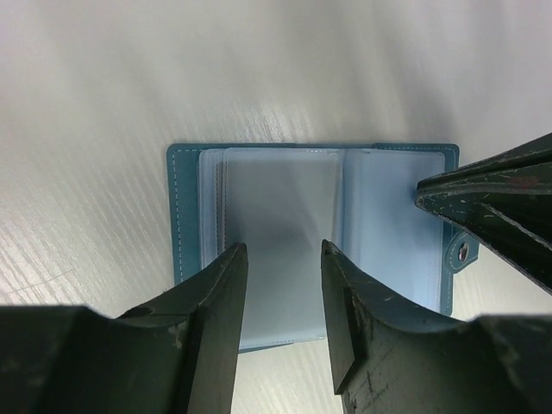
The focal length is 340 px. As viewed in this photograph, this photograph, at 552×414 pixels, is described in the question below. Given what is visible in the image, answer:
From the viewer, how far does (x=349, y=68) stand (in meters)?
0.16

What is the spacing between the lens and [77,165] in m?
0.13

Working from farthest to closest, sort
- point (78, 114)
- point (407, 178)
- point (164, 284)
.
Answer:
point (407, 178)
point (164, 284)
point (78, 114)

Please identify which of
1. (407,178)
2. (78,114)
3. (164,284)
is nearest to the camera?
(78,114)

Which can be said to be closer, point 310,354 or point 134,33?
point 134,33

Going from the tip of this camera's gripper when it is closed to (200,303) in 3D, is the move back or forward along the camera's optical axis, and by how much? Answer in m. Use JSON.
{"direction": "back", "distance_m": 0.067}

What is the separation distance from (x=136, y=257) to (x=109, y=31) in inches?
3.64

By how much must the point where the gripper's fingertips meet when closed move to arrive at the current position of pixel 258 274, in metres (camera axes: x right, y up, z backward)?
(-0.011, -0.012, -0.009)

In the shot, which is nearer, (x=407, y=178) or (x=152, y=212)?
(x=152, y=212)

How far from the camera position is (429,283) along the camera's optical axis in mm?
197

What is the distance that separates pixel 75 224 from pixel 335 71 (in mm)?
135

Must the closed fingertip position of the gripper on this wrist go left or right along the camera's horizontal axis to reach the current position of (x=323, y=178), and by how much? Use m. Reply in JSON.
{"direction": "right", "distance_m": 0.020}

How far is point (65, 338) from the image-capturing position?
34mm

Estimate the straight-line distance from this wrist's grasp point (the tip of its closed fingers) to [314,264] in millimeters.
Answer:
26

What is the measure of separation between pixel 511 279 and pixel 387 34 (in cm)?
17.9

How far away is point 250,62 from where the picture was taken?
14.9 centimetres

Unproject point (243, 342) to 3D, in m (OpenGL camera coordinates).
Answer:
(-0.018, -0.065, -0.162)

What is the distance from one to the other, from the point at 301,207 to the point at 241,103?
2.14 inches

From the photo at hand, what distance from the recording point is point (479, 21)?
0.18 metres

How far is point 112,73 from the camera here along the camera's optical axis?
13.3 cm

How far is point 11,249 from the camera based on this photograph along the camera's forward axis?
0.434ft

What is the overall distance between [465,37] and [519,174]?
0.10 meters

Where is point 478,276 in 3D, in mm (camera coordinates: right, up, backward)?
(128, -44, -216)

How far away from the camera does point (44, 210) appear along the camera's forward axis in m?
0.13

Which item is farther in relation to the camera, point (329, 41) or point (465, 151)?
point (465, 151)

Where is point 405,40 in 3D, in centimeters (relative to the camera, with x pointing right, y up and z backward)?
(6.4, 8.5, -17.0)

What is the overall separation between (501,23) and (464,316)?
177mm
